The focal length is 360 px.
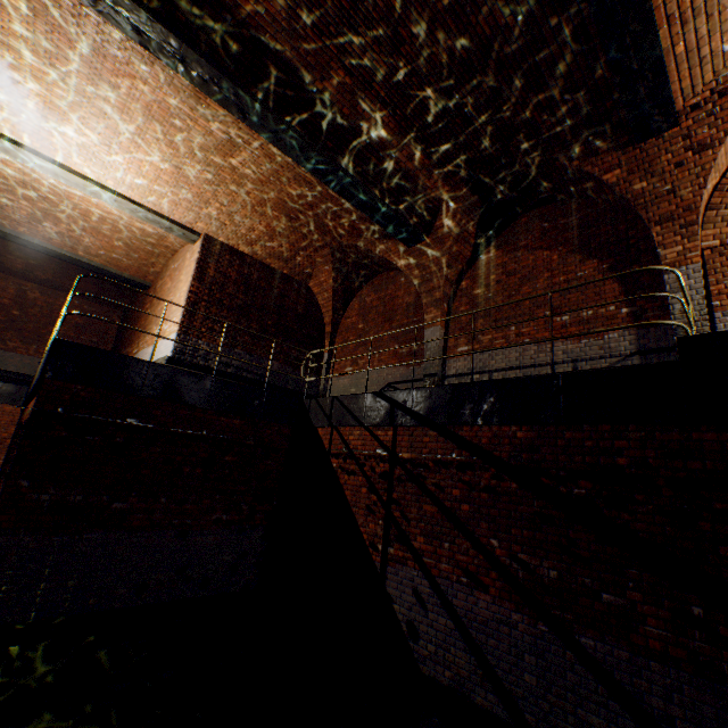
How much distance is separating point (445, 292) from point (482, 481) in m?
5.58

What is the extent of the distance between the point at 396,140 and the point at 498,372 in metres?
5.24

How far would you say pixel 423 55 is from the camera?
572 cm

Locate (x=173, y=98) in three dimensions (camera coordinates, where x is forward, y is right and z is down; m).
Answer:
(6.74, -3.53, -4.92)

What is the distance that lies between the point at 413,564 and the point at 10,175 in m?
13.4

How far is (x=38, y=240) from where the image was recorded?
11797 millimetres

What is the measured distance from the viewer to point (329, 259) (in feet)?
37.6

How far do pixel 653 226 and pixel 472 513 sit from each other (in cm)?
589

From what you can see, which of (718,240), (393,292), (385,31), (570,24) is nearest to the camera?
(570,24)

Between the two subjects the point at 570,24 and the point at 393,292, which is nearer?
the point at 570,24

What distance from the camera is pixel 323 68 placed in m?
5.99

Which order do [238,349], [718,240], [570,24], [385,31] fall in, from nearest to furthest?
[570,24] < [385,31] < [718,240] < [238,349]

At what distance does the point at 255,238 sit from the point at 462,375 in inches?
280

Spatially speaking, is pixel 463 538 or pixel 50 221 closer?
pixel 463 538

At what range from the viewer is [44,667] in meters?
5.08

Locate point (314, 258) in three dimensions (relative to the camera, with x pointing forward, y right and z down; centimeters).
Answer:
(1158, -157, -335)

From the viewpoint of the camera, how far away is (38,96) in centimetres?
711

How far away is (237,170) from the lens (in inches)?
332

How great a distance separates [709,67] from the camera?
17.2 feet

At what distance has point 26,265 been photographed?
14.4m

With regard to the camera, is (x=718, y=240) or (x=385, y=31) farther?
(x=718, y=240)

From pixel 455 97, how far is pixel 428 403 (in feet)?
17.5

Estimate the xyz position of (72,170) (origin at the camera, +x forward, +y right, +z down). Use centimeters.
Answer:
(850, -681, -453)
